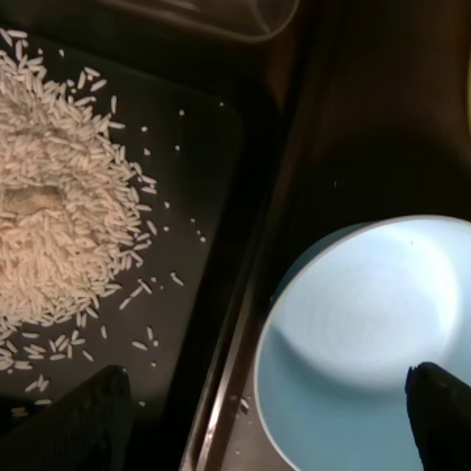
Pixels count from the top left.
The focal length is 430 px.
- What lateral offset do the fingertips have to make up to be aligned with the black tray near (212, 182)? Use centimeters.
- 2.3cm to the left.
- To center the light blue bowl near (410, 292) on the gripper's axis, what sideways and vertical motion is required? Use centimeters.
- 7.0cm to the right, then 4.2cm down.
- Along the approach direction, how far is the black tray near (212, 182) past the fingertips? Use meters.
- 0.104m.
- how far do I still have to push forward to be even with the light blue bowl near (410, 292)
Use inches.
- 4.0in.
